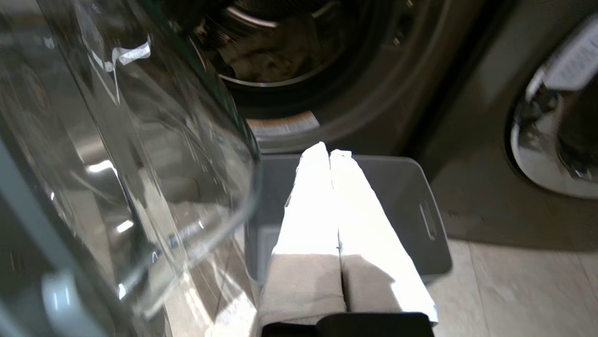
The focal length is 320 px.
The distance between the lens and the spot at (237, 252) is 83.3 cm.
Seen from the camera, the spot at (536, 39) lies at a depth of 45.0 cm.
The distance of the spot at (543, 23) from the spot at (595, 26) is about 6.0 cm.
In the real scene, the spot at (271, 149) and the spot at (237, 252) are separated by 32.0 cm, point to point.
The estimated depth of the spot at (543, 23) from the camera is 43.3 cm.
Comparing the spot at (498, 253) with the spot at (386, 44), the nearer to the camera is the spot at (386, 44).
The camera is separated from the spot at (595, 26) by 42.2 cm.
